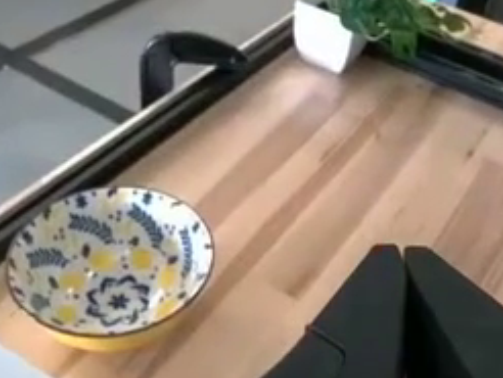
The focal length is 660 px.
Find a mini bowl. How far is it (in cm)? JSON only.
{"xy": [111, 256], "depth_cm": 44.8}
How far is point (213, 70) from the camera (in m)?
0.644
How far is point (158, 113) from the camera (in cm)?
58.1
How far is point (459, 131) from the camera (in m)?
0.651
